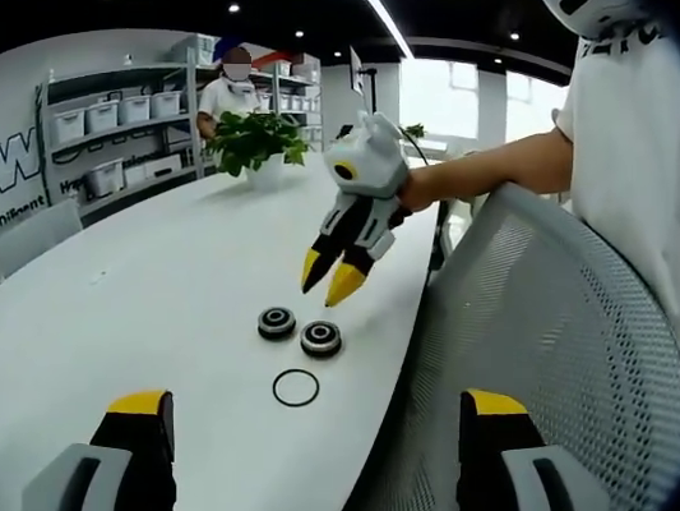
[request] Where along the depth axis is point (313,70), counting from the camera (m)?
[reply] 3.926 m.
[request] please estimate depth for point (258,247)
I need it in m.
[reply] 0.503 m.
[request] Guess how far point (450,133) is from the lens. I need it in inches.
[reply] 190.3 in.
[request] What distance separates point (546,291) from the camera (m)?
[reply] 0.157 m.
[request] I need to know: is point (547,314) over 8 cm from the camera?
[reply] Yes.
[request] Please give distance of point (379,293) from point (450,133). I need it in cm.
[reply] 562.1 cm.
